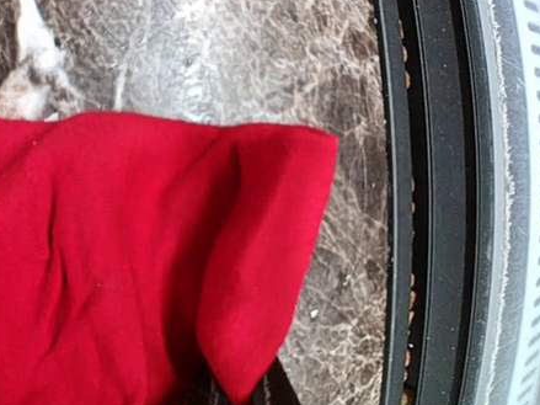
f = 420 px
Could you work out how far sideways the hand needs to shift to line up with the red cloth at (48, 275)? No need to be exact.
left: 4 centimetres

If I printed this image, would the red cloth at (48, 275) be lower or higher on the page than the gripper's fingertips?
higher

